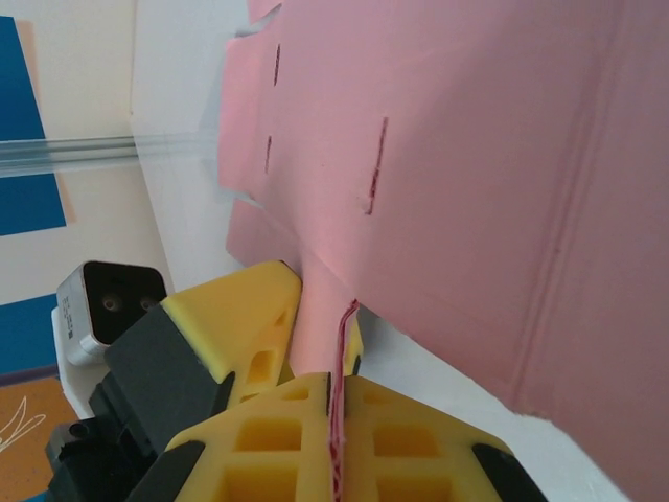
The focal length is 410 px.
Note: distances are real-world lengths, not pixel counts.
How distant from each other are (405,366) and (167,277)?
61.4 cm

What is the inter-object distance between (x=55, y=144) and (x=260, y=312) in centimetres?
73.5

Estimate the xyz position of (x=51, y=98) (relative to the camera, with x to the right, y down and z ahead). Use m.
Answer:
(-0.404, -0.219, 0.586)

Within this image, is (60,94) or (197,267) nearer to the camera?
(197,267)

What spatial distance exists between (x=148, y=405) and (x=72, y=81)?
61.1 centimetres

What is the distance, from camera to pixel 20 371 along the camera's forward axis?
1.928 feet

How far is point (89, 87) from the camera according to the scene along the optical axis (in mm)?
588

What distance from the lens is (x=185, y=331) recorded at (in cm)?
11.8

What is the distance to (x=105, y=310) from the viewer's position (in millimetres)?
180

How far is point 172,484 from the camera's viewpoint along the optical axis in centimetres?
5.3

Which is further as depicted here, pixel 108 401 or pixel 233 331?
pixel 108 401

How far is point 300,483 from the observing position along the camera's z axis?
54mm

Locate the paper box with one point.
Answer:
(470, 157)

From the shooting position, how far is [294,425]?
71 mm

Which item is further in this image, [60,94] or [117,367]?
[60,94]

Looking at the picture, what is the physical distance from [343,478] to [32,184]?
0.804 meters

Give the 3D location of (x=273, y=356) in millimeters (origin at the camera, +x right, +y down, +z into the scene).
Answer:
(-19, 34, 132)

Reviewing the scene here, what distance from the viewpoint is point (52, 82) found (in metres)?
0.558
